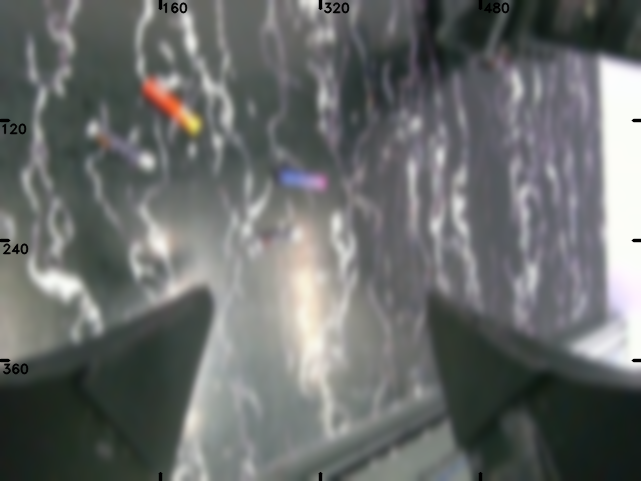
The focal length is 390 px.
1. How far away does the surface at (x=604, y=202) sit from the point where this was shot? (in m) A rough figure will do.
0.67 m.
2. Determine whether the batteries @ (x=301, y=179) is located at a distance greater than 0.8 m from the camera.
No.
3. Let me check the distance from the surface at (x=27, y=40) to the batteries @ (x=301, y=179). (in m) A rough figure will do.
0.19 m.
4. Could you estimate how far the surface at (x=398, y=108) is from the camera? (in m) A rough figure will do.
0.39 m.
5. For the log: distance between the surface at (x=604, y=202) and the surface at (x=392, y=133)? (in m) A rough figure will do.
0.50 m.
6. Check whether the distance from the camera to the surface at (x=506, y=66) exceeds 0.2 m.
Yes.
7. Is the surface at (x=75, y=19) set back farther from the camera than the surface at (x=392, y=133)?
No.
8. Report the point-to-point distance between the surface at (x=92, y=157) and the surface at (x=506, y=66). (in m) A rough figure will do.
0.49 m.
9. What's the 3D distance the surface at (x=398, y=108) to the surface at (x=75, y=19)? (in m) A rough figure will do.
0.28 m.
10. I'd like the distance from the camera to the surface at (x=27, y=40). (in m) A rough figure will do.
0.23 m.
